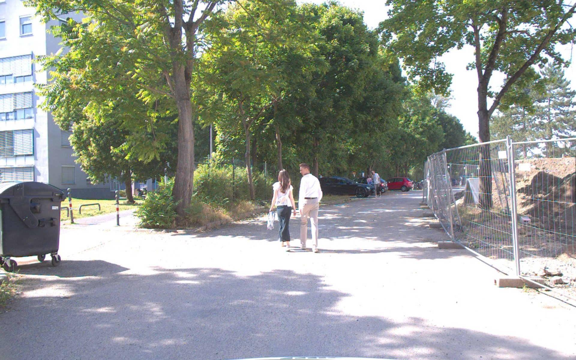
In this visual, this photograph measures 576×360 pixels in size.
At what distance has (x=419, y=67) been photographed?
17.7m

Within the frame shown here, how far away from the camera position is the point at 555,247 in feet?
30.5

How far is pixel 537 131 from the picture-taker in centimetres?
6780

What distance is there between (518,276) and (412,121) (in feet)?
188

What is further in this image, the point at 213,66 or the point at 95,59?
the point at 213,66

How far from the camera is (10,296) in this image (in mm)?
6173

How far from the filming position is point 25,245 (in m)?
8.08

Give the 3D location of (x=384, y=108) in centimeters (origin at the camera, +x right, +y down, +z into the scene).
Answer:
(503, -361, 2668)

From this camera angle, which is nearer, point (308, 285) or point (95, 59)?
point (308, 285)

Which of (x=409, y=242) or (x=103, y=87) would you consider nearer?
(x=409, y=242)

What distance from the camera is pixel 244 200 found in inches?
776

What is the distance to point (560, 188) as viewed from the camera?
16.3m

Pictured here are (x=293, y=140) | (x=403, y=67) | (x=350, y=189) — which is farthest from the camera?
(x=350, y=189)

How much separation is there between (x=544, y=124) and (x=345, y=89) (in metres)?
52.0

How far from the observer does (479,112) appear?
14692 mm

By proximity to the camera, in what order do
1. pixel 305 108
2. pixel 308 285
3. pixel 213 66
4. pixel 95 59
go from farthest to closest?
pixel 305 108 → pixel 213 66 → pixel 95 59 → pixel 308 285

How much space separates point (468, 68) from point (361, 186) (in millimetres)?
17096

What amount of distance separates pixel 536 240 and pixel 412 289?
5.45m

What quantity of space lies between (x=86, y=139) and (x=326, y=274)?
88.4 feet

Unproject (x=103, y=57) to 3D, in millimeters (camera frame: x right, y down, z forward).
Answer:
(-5106, -3073, 13069)

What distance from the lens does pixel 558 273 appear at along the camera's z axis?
24.2ft

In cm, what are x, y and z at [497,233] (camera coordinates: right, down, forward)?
(508, 134, 1201)

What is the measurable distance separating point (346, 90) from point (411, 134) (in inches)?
1520
